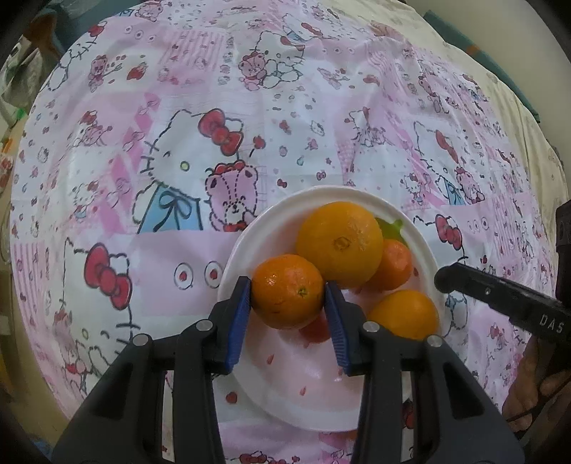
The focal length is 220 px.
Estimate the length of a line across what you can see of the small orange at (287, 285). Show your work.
True size ≈ 4.1 cm
Endpoints: (287, 253), (287, 329)
Size in pixels = 329 - 253 = 76 px
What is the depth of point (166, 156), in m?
0.16
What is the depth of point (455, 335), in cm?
16.9
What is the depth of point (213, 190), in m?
0.17
